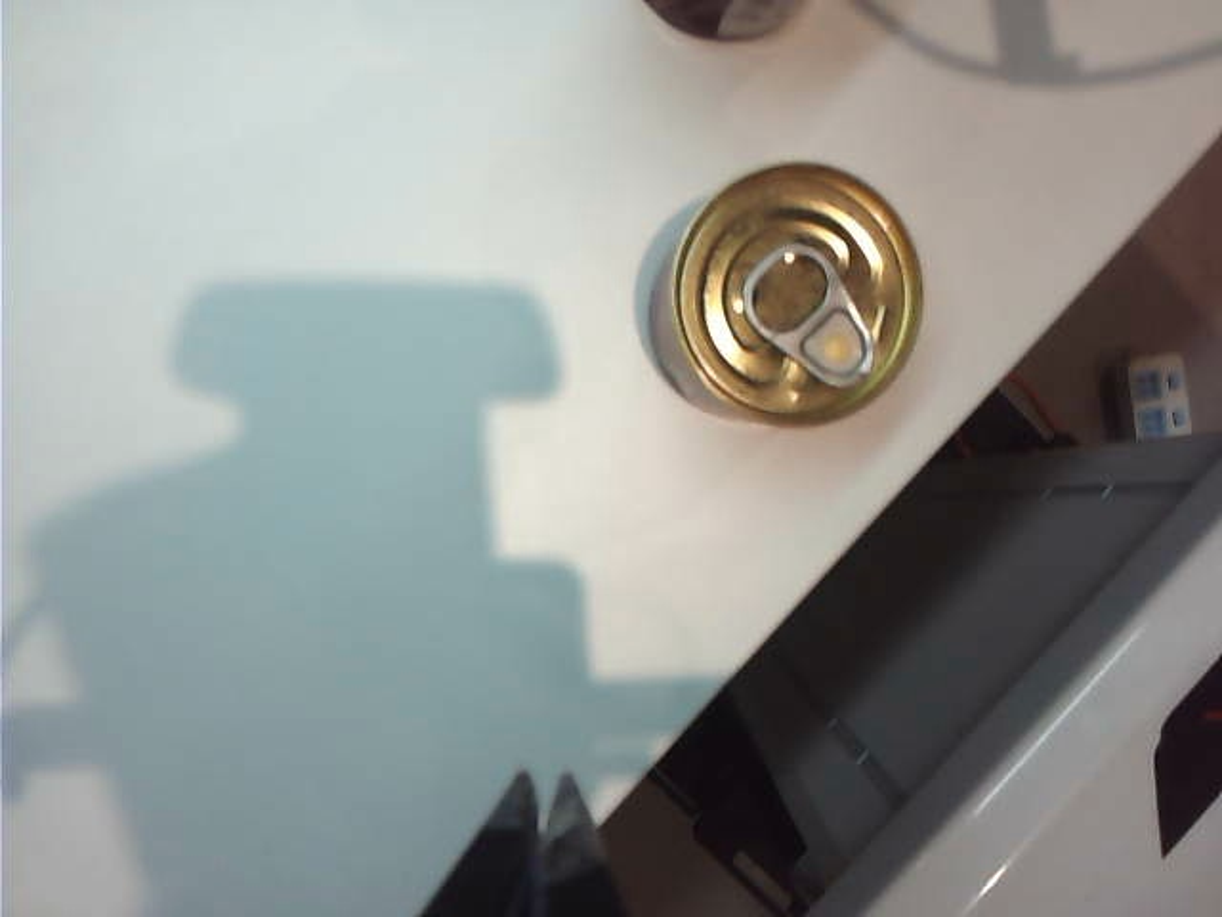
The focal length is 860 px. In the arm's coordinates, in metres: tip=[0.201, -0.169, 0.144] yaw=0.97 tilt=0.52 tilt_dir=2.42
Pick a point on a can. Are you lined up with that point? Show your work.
Can: at (787, 295)
Spot straight below the gripper: (553, 619)
Error right in the picture ≈ 0.048 m
Error up in the picture ≈ 0.075 m
Picture right, in the arm's axes = (cos(yaw), sin(yaw)) = (cos(0.97), sin(0.97)) = (0.565, 0.825)
Picture up, in the arm's axes = (-sin(yaw), cos(yaw)) = (-0.825, 0.565)
Move = error right × picture right + error up × picture up = 0.048 × (0.565, 0.825) + 0.075 × (-0.825, 0.565) = (-0.035, 0.082) m
New position = tip + move = (0.201, -0.169) + (-0.035, 0.082) = (0.166, -0.087) m
Distance to move = √((-0.035)² + 0.082²) = 0.089 m
Lined up (within 0.02 m)? 0.089 ≥ 0.02, so no
